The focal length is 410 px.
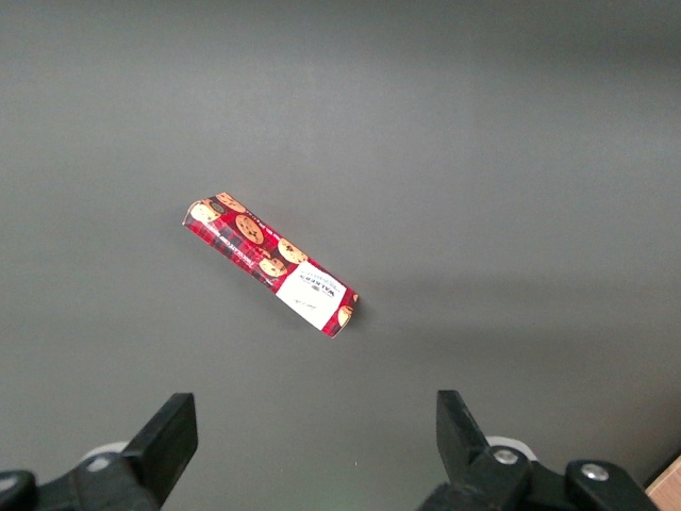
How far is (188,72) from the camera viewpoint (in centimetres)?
52.5

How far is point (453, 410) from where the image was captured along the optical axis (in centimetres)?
12.3

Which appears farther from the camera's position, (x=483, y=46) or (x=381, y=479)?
(x=381, y=479)

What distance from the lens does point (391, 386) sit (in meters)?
0.620

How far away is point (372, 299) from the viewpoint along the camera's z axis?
0.589m

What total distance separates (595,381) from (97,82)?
812mm

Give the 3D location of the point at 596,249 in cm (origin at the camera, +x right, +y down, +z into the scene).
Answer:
(35.4, -1.6, 57.4)

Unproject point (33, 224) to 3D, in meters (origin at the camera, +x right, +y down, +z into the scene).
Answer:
(-0.426, -0.051, 0.564)

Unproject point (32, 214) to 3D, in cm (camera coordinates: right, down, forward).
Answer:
(-42.6, -6.4, 56.2)

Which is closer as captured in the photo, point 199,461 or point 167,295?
point 167,295

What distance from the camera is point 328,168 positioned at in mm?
551

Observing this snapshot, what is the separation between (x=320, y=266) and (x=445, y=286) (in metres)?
0.178

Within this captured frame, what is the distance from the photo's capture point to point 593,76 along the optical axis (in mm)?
524

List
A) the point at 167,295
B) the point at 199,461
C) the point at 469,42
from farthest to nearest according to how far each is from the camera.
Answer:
the point at 199,461
the point at 167,295
the point at 469,42

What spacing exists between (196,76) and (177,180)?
0.136 m

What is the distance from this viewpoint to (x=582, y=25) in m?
0.510

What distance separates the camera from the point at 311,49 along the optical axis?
51.8 cm

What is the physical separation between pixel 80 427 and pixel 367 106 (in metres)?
0.642

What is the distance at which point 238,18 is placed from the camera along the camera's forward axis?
51.0 centimetres

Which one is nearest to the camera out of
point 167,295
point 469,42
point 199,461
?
point 469,42

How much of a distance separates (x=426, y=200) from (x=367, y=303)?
0.166m

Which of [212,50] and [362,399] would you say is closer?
[212,50]

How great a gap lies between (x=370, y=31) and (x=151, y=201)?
36.3cm
